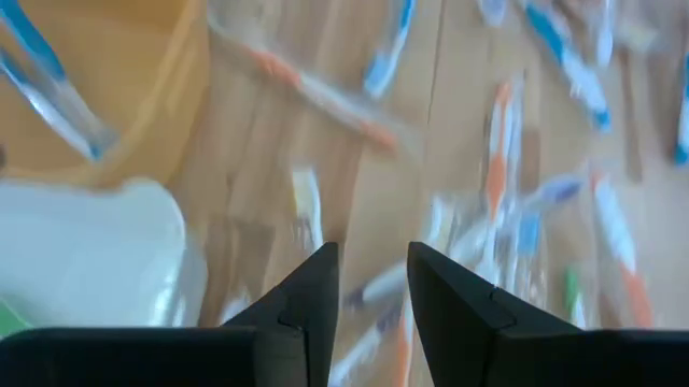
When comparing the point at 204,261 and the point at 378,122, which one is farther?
the point at 378,122

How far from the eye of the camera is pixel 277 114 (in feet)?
0.772

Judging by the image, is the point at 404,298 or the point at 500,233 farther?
the point at 500,233

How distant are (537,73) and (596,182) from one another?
9.9cm

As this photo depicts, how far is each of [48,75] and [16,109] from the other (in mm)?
35

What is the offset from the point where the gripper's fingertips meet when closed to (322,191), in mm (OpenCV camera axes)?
(-26, -22, 115)

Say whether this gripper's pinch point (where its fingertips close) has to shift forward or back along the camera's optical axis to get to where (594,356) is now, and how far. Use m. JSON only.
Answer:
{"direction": "back", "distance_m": 0.071}

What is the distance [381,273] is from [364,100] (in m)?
0.121

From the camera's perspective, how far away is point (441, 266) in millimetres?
87

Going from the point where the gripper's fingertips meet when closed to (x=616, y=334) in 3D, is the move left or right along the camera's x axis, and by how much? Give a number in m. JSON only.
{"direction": "right", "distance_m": 0.018}

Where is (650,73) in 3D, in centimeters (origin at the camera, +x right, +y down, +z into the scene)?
(27.0, -11.0, 30.7)

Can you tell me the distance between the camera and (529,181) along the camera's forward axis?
25.2 cm

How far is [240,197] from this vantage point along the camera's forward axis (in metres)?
0.215

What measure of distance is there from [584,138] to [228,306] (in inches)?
11.27

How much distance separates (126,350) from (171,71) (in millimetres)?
142

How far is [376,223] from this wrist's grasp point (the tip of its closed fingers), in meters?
0.115

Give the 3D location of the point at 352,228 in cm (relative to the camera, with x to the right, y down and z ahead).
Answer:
(0.4, 2.0, 22.0)

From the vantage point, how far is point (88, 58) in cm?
22.2

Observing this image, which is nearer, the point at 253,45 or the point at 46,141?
the point at 46,141

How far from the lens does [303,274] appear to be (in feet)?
0.261

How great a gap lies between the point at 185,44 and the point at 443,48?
0.651 ft

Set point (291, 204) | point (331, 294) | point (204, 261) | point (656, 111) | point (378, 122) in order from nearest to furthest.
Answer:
point (331, 294) → point (204, 261) → point (291, 204) → point (378, 122) → point (656, 111)

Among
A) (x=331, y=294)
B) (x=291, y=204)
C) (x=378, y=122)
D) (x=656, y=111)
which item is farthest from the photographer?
(x=656, y=111)

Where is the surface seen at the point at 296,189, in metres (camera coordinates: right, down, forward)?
(-0.032, -0.004, 0.221)

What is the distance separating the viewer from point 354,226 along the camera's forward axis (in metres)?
0.221

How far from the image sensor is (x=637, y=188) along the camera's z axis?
267 millimetres

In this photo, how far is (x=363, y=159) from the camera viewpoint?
0.236 m
